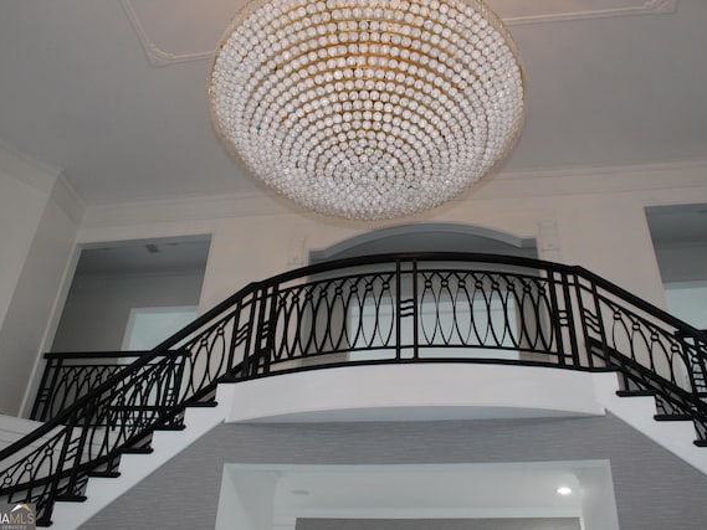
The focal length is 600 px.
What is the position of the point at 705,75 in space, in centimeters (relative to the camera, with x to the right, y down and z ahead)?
(340, -184, 575)

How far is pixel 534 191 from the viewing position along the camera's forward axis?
280 inches

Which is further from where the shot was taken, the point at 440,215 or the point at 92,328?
the point at 92,328

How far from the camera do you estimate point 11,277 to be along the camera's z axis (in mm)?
6551

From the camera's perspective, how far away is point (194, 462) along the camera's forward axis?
461 centimetres

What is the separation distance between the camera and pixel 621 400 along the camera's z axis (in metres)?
4.25

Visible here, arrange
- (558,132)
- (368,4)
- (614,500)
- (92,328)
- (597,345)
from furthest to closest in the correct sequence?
(92,328) → (558,132) → (597,345) → (614,500) → (368,4)

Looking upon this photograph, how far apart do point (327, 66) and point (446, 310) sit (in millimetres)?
7134

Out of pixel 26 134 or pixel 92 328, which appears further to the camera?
pixel 92 328

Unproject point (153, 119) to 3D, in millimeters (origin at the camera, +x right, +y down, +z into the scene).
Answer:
(-2206, -1604, 6569)

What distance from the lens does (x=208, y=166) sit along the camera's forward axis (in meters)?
7.27

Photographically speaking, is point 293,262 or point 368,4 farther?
point 293,262

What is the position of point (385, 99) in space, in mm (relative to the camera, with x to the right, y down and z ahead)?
(143, -733, 2638)

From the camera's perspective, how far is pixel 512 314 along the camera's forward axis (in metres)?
8.73

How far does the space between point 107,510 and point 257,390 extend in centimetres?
142

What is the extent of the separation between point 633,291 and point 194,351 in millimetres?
4920

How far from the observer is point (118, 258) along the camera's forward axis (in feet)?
30.1

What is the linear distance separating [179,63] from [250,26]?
3571 millimetres

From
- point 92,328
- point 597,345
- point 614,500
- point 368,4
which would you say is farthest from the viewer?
point 92,328

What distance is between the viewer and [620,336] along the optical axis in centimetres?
612

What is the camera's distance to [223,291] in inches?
280

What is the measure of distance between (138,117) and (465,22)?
4947 millimetres

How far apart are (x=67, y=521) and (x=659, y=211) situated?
21.8 ft
